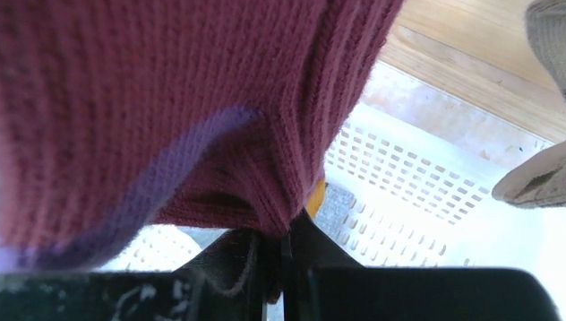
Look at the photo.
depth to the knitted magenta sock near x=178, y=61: 60 mm.
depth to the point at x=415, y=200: 336 mm.
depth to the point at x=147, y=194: 72 mm.
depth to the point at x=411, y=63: 379 mm.
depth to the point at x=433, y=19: 389 mm.
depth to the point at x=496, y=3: 379 mm.
